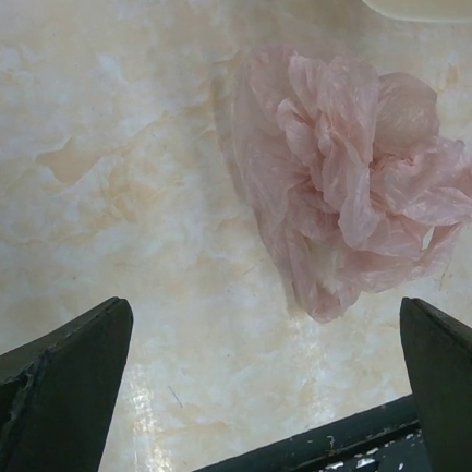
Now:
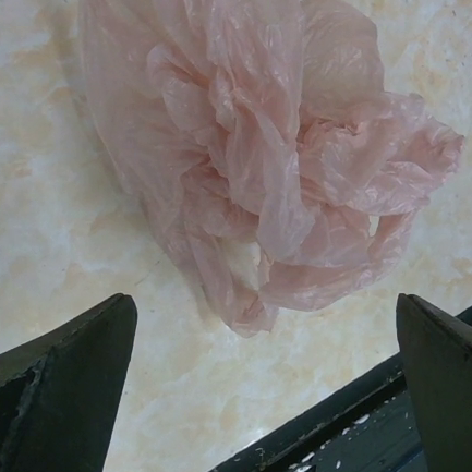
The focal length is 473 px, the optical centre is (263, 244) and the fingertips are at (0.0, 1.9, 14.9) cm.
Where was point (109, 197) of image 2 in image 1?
[234, 207]
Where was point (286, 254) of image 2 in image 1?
[356, 240]
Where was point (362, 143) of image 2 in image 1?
[416, 171]
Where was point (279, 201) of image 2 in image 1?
[354, 196]
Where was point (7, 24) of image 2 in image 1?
[182, 89]
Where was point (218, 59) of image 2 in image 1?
[323, 107]
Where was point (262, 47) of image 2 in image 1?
[351, 101]
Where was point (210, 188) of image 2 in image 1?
[308, 200]
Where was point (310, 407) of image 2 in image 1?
[377, 405]
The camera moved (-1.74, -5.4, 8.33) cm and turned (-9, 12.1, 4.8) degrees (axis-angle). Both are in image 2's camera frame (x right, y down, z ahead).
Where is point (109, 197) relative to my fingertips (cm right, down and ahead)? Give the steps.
In image 1: (234, 207)
Lens distortion: small
Corrected for the turn = (234, 207) rotated by (9, -12.1, -4.8) degrees = (122, 135)
Shift in y = 135 − 197 = -62 px
Pixels from centre = 135 − 244 = -109 px
Depth = (focal length × move down − pixels from centre × move ahead) / shift = (473 × (-5.4) − (-109) × 8.33) / (-62) = (-2554.2 − (-907.97)) / (-62) = -1646.23 / (-62) = 26.6 cm
Right of the camera = (x − centre x) × depth / focal length = (109 − 263) × 26.6 / 473 = -8.7 cm
Down from the camera = (y − centre y) × depth / focal length = (197 − 244) × 26.6 / 473 = -2.6 cm
From the fingertips = (right, down, depth) − fingertips = (-8.7, -2.6, 26.6) − (0.0, 1.9, 14.9) = (-8.7, -4.5, 11.7) cm
Would closing now pinch that exact spot? no
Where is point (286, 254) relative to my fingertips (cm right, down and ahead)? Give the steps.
In image 1: (356, 240)
Lens distortion: small
Corrected for the turn = (356, 240) rotated by (9, -12.1, -4.8) degrees = (252, 162)
Shift in y = 162 − 254 = -92 px
Pixels from centre = 162 − 244 = -82 px
Depth = (focal length × move down − pixels from centre × move ahead) / shift = (473 × (-5.4) − (-82) × 8.33) / (-92) = (-2554.2 − (-683.06)) / (-92) = -1871.14 / (-92) = 20.3 cm
Right of the camera = (x − centre x) × depth / focal length = (286 − 263) × 20.3 / 473 = 1.0 cm
Down from the camera = (y − centre y) × depth / focal length = (254 − 244) × 20.3 / 473 = 0.4 cm
From the fingertips = (right, down, depth) − fingertips = (1.0, 0.4, 20.3) − (0.0, 1.9, 14.9) = (1.0, -1.5, 5.4) cm
Would closing now pinch that exact spot? no
